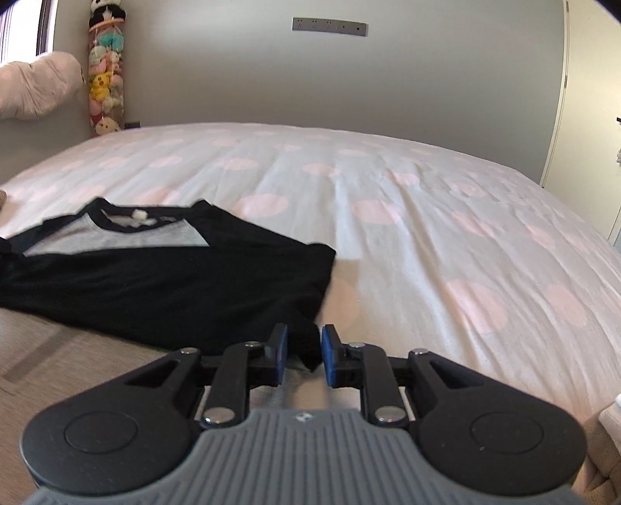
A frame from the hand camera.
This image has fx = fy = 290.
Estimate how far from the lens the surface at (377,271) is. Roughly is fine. 26 cm
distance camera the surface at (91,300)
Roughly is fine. 18 cm
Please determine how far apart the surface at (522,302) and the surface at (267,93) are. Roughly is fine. 168 cm
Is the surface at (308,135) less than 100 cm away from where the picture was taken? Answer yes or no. yes
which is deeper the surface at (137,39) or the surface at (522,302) the surface at (137,39)
